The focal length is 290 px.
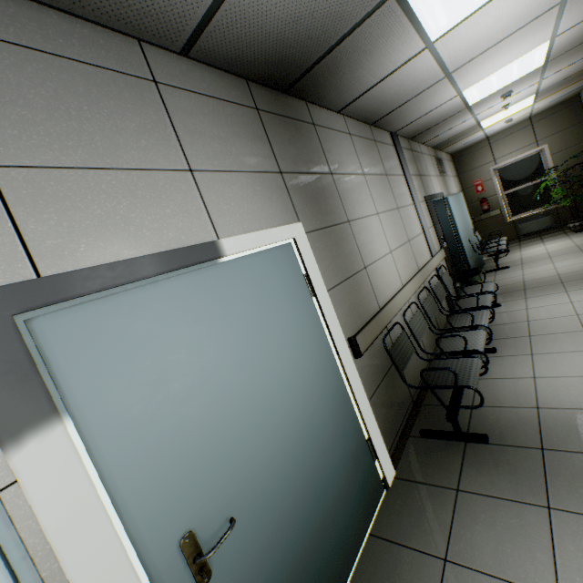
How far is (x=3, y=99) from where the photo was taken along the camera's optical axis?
1.05 metres

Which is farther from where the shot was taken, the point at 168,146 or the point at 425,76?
the point at 425,76

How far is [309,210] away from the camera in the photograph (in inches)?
94.0

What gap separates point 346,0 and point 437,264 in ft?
13.0

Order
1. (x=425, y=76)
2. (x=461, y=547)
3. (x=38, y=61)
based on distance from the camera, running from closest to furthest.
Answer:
(x=38, y=61)
(x=461, y=547)
(x=425, y=76)

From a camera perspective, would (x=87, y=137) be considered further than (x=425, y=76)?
No

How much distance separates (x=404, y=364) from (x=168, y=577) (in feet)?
7.73

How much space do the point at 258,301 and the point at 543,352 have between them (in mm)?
3418

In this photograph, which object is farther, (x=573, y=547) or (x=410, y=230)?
(x=410, y=230)

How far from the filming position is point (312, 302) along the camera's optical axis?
6.95 ft

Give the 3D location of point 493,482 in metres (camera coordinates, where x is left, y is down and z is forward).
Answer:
(-1.41, 1.33, 2.04)

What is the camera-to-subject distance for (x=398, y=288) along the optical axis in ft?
11.4

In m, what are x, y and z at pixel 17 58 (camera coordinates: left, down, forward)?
(1.04, -0.89, 1.11)

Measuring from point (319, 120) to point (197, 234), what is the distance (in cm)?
210

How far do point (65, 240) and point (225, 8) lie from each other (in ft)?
4.75

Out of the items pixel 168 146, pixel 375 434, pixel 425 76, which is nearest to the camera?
pixel 168 146

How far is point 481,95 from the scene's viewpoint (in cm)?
454

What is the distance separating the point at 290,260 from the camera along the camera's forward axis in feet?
6.67

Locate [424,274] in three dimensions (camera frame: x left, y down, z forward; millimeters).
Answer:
(-1893, -241, 4164)

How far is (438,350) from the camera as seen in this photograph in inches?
125

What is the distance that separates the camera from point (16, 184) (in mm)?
1022

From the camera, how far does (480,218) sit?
9.34 meters

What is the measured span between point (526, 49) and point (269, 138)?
3704 mm
